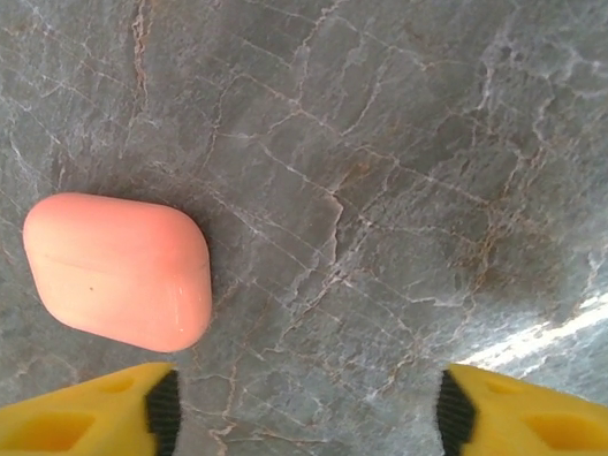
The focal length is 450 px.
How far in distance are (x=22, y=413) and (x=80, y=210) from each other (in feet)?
0.222

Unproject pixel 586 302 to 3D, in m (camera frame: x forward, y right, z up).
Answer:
(0.099, 0.063, -0.017)

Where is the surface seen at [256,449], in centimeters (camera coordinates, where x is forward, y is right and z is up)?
(16.0, -1.7, -7.8)

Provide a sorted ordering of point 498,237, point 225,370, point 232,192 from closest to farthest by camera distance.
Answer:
point 498,237
point 232,192
point 225,370

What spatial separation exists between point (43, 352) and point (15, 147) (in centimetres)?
8.9

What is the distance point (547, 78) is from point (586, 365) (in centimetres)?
6.7

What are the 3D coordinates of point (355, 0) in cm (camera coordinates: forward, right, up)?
(9.3, 1.1, 4.8)

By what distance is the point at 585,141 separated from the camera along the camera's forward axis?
3.45 inches

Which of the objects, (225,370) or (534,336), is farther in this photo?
(225,370)

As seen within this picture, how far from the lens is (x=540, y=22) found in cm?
8.3

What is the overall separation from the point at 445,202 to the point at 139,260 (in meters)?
0.077

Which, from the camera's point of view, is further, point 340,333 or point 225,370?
point 225,370

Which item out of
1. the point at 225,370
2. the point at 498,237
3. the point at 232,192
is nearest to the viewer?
the point at 498,237

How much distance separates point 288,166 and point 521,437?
0.076 meters

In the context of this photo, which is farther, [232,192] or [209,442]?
[209,442]

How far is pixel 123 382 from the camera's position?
81 millimetres

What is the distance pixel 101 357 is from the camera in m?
0.173

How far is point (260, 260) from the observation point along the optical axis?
128mm

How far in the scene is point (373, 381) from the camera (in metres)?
0.130

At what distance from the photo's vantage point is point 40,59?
0.429 ft

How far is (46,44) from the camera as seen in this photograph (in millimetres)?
128

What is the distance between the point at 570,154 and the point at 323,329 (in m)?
0.077

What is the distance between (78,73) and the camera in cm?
12.7
